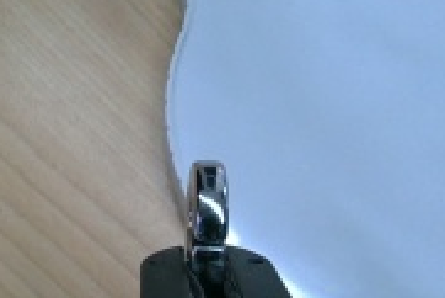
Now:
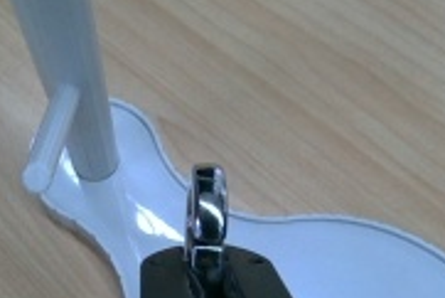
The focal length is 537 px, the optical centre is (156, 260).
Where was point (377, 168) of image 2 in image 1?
out of view
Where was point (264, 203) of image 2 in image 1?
out of view
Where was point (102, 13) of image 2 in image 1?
out of view
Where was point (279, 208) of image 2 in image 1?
out of view
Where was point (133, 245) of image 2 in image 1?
out of view
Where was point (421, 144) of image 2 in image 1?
out of view
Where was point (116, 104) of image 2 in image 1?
out of view
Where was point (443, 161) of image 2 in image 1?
out of view
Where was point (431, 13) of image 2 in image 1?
out of view
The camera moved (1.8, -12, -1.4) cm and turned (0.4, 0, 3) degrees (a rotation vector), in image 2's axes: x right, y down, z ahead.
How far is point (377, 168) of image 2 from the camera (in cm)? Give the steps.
In image 1: out of view, so can't triangulate
Depth ≈ 24.2 cm
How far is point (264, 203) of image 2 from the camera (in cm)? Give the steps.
In image 1: out of view, so can't triangulate
Depth ≈ 23.9 cm
